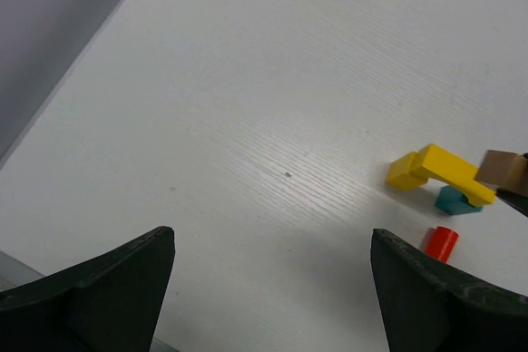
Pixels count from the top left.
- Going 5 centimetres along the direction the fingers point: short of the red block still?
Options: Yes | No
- Yes
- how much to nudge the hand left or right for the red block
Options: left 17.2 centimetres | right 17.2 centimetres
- right 17.2 centimetres
